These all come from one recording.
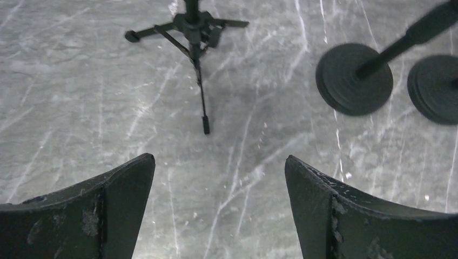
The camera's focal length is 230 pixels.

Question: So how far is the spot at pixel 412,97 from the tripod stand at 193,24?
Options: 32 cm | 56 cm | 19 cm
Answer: 32 cm

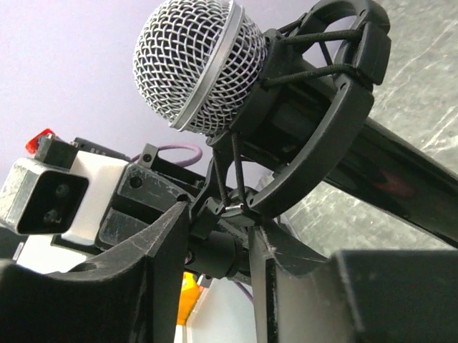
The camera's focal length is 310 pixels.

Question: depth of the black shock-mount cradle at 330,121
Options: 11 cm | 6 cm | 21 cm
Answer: 11 cm

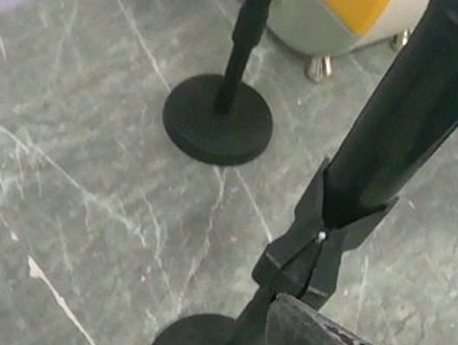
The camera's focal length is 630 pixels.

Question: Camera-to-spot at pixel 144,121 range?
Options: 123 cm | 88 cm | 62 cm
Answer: 62 cm

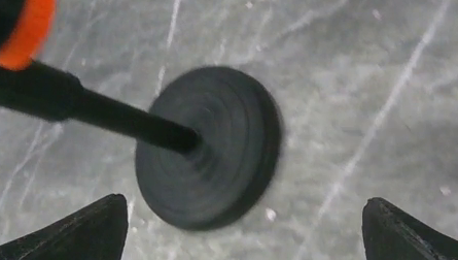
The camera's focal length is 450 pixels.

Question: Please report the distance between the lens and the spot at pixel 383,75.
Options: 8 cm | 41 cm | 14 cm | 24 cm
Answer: 24 cm

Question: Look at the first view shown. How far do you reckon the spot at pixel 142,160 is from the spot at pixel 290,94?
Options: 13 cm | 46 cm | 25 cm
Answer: 25 cm

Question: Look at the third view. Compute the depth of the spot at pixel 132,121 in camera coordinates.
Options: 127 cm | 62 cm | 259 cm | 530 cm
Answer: 62 cm

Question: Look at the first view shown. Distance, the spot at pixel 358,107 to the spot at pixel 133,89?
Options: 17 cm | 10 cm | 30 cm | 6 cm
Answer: 30 cm

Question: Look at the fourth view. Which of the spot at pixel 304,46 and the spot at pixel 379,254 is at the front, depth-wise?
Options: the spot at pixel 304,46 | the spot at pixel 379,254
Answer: the spot at pixel 379,254

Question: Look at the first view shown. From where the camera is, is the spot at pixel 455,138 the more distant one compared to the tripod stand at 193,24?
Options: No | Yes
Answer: Yes

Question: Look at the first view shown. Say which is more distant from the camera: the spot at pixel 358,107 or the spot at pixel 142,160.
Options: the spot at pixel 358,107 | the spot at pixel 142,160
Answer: the spot at pixel 358,107

